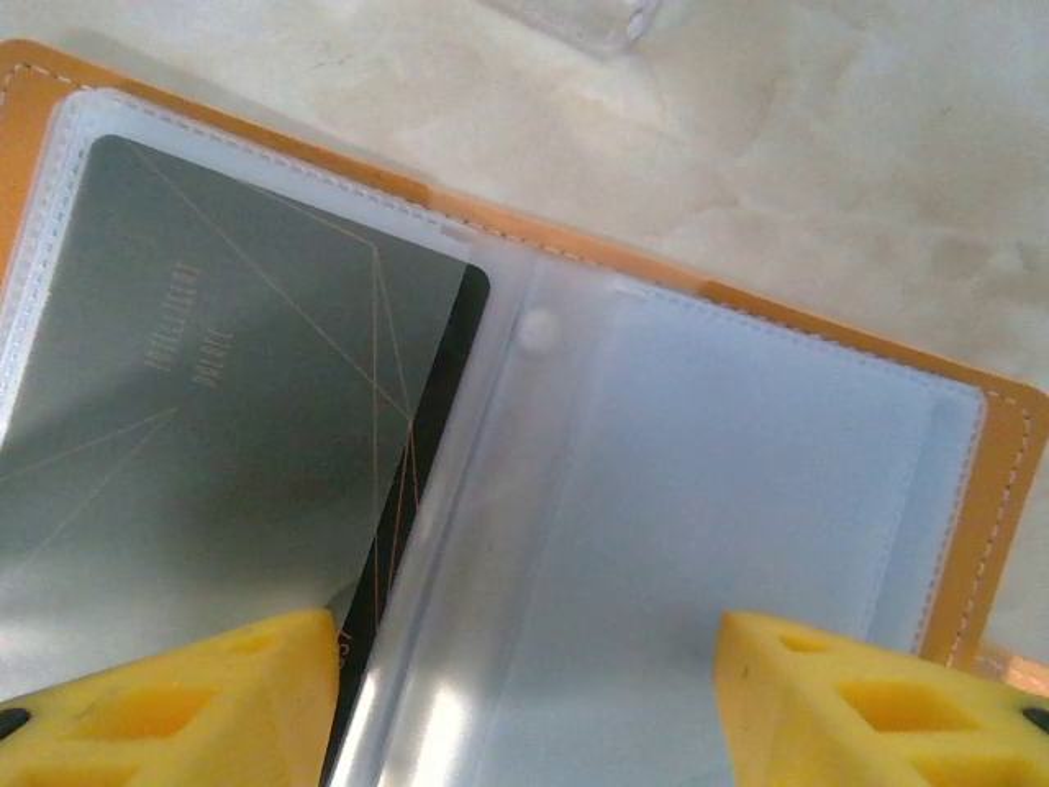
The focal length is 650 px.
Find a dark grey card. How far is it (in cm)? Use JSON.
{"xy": [235, 343], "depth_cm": 8.7}
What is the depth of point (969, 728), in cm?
6.2
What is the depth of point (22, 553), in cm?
8.7
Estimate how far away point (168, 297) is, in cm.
8.5
